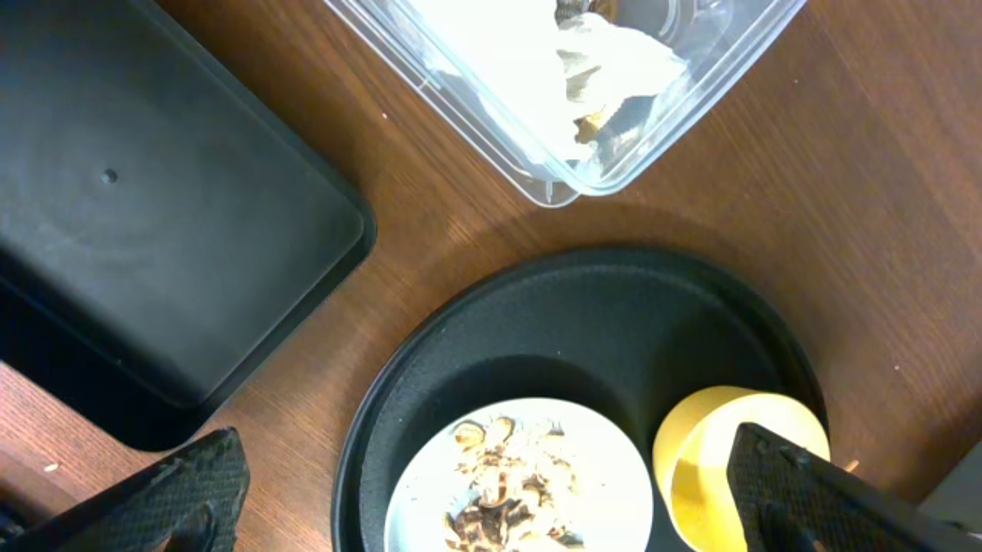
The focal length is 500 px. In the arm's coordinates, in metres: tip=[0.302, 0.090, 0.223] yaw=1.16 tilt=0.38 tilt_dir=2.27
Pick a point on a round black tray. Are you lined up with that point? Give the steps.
Round black tray: pixel (605, 328)
Spot straight below the gripper: (427, 286)
Offset right in the picture ≈ 0.122 m
Offset up in the picture ≈ -0.030 m
Picture right, in the arm's axes = (cos(yaw), sin(yaw)) = (cos(1.16), sin(1.16)) = (0.399, 0.917)
Picture up, in the arm's axes = (-sin(yaw), cos(yaw)) = (-0.917, 0.399)
Move = offset right × picture right + offset up × picture up = 0.122 × (0.399, 0.917) + (-0.030) × (-0.917, 0.399) = (0.076, 0.100) m
Target = tip + move = (0.302, 0.090) + (0.076, 0.100) = (0.378, 0.190) m
Distance to move = √(0.076² + 0.100²) = 0.126 m
Lined up (within 0.02 m)? 0.126 ≥ 0.02, so no
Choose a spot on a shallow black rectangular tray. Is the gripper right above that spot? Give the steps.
Shallow black rectangular tray: pixel (189, 230)
Spot straight below the gripper: (427, 286)
Offset right in the picture ≈ -0.140 m
Offset up in the picture ≈ 0.036 m
Picture right, in the arm's axes = (cos(yaw), sin(yaw)) = (cos(1.16), sin(1.16)) = (0.399, 0.917)
Picture up, in the arm's axes = (-sin(yaw), cos(yaw)) = (-0.917, 0.399)
Move = offset right × picture right + offset up × picture up = -0.140 × (0.399, 0.917) + 0.036 × (-0.917, 0.399) = (-0.089, -0.114) m
Target = tip + move = (0.302, 0.090) + (-0.089, -0.114) = (0.213, -0.024) m
Distance to move = √((-0.089)² + (-0.114)²) = 0.145 m
Lined up (within 0.02 m)? 0.145 ≥ 0.02, so no
